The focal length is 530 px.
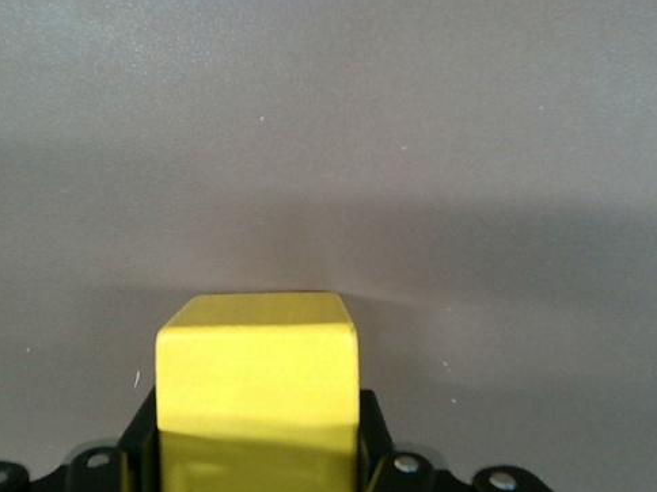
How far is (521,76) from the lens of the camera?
161 mm

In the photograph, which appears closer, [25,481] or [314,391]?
[25,481]

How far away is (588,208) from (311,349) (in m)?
0.10

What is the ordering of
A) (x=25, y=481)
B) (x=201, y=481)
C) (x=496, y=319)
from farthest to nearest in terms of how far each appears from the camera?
(x=496, y=319)
(x=201, y=481)
(x=25, y=481)

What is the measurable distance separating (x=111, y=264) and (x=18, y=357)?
50mm

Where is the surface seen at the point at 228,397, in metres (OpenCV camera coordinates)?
(-0.026, 0.039, 0.135)

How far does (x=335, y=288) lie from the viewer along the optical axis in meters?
0.17

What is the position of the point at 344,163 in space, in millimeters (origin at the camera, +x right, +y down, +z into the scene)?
(5, -26, 166)

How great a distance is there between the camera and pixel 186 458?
133 mm

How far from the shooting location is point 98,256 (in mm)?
172

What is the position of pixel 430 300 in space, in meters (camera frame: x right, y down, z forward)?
(0.034, 0.018, 0.176)

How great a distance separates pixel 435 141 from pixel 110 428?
15.0 cm

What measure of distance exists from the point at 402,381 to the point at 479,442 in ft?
0.12

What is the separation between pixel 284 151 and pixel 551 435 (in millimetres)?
135

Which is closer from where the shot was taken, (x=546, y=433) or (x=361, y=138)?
(x=361, y=138)

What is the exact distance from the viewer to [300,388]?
13.6 cm

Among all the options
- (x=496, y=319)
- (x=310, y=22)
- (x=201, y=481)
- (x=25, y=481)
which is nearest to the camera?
(x=25, y=481)

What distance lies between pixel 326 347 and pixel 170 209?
7.2 cm

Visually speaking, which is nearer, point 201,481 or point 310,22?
point 201,481

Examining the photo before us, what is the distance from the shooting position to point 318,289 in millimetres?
175

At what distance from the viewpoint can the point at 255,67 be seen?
0.16 meters

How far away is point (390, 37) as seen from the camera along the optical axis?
158 mm

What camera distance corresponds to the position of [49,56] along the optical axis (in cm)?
15.8
